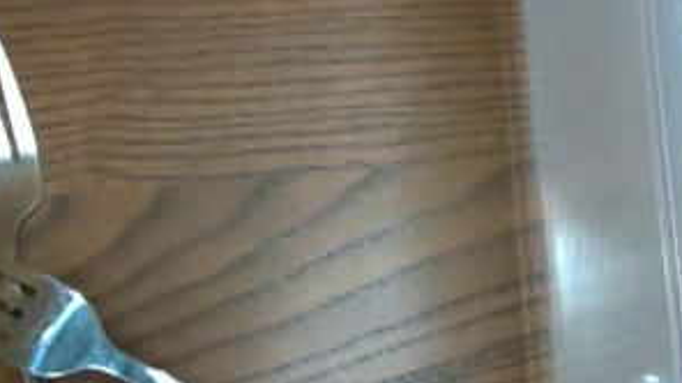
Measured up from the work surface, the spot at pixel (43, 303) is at 0.6 in.
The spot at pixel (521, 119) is 0.0 in above the work surface.
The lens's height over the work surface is 8.8 in.
